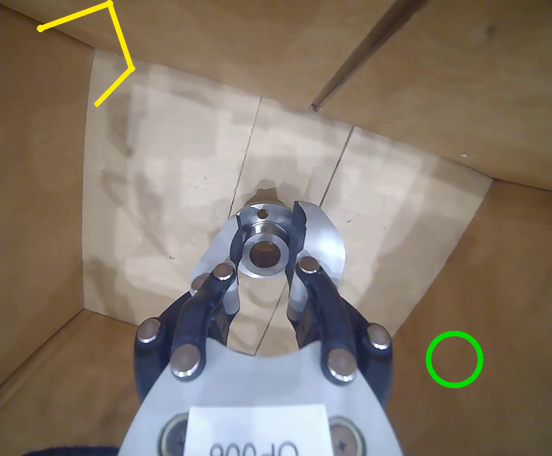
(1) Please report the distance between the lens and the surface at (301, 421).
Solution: 52 mm.
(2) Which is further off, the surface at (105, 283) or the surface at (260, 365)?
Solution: The surface at (105, 283) sits farther back.
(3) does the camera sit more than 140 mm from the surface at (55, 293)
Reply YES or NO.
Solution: YES.
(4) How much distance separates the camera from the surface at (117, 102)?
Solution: I'd say 172 mm.
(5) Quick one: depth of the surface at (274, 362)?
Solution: The camera is 62 mm from the surface at (274, 362).
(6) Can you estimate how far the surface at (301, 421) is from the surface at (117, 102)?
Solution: It's about 240 mm.
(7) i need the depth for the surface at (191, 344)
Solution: I'd say 61 mm.
